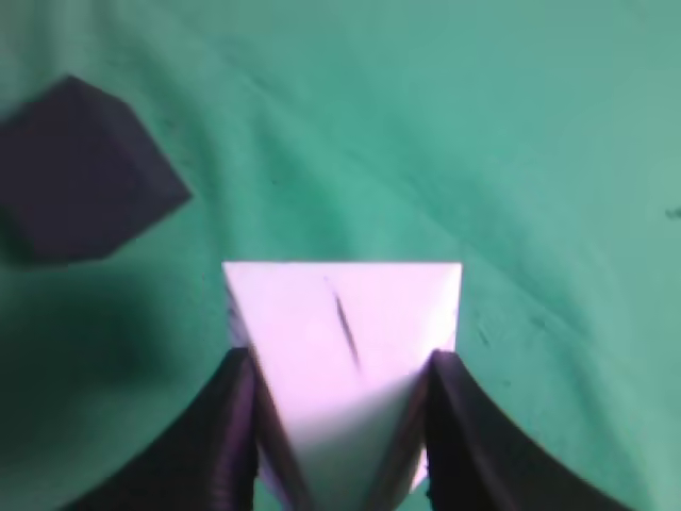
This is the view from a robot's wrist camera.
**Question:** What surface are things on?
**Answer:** A wrinkled green cloth.

**Question:** How far does the camera sit from the surface at 522,160?
**Answer:** about 11.1 inches

**Question:** Give the depth of the surface at 361,144 relative to the camera.
**Answer:** about 11.1 inches

**Question:** The spot located at 343,331 or the surface at 55,141, which one's closer?
**Answer:** the spot located at 343,331

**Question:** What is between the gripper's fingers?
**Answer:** A pale, pinkish-white object with a dark mark on its face is between the fingers.

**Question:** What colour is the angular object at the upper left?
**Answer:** It is very dark, close to black.

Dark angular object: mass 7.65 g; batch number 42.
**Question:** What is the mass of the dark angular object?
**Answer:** 7.65 g

**Question:** Check whether the distance from the camera to the surface at 442,58 is below 30 inches. Reply YES or NO.
**Answer:** YES

